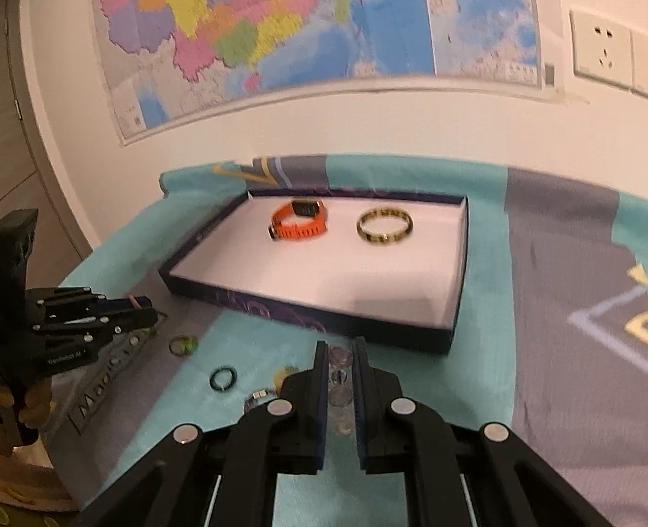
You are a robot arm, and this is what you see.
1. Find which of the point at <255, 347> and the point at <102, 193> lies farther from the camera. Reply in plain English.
Of the point at <255, 347> and the point at <102, 193>, the more remote from the camera is the point at <102, 193>.
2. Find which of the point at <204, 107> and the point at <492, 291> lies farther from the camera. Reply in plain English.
Of the point at <204, 107> and the point at <492, 291>, the more remote from the camera is the point at <204, 107>.
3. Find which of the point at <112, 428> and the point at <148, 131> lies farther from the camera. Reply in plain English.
Of the point at <112, 428> and the point at <148, 131>, the more remote from the camera is the point at <148, 131>.
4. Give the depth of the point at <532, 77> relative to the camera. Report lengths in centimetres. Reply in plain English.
From the lens, the point at <532, 77> is about 24.1 centimeters away.
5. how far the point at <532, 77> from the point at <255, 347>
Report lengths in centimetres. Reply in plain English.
In the real scene, the point at <532, 77> and the point at <255, 347> are separated by 41.6 centimeters, point to point.
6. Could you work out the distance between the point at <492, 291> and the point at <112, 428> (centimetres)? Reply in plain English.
In the real scene, the point at <492, 291> and the point at <112, 428> are separated by 35.0 centimeters, point to point.
